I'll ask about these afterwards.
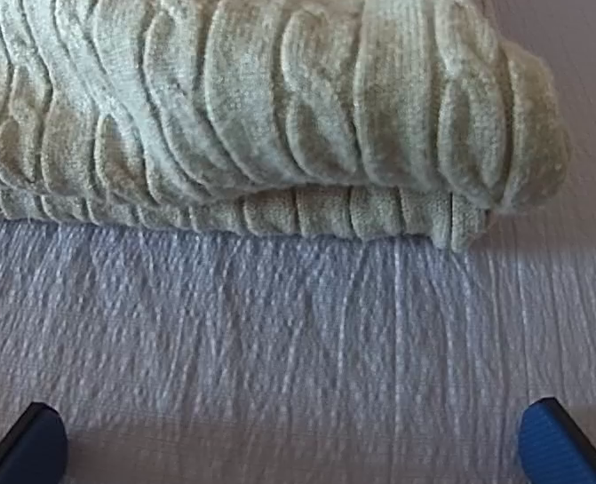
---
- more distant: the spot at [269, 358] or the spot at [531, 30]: the spot at [531, 30]
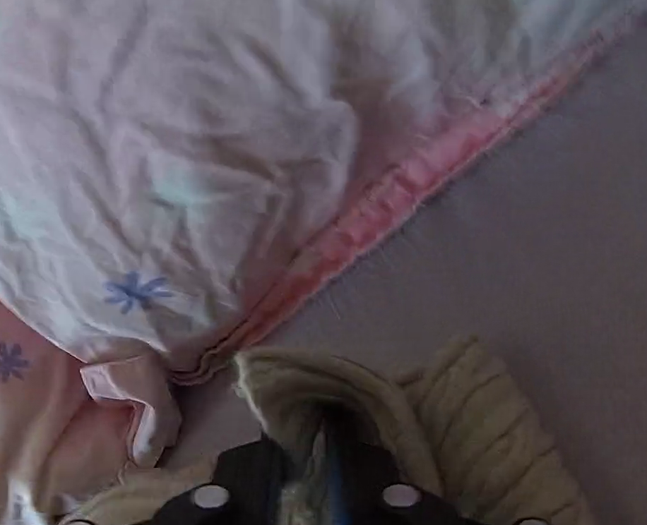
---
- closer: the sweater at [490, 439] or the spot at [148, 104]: the sweater at [490, 439]
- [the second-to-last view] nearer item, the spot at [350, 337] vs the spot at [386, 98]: the spot at [386, 98]
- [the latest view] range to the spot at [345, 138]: 6.6 inches
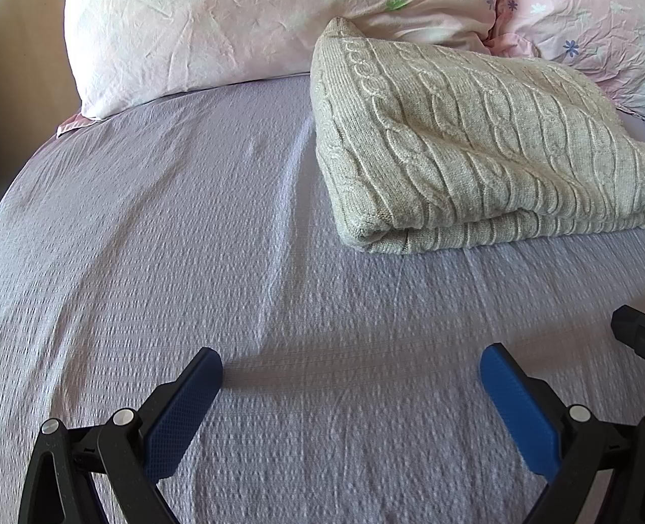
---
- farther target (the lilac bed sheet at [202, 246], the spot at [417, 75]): the lilac bed sheet at [202, 246]
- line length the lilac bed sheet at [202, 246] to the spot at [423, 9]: 11.7 inches
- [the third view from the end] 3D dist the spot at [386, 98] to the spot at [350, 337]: 2.4 inches
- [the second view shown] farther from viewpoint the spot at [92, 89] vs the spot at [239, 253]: the spot at [239, 253]
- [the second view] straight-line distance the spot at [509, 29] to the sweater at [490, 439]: 5.7 inches
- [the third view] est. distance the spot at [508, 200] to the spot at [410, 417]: 3.3 inches
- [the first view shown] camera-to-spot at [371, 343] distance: 5.5 inches
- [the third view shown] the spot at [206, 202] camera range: 6.9 inches
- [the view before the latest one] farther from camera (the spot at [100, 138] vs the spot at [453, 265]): the spot at [453, 265]
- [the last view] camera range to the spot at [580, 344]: 4.3 inches
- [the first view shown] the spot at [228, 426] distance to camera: 5.0 inches
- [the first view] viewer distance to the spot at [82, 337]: 5.5 inches
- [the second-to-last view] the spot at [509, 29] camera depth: 5.8 inches
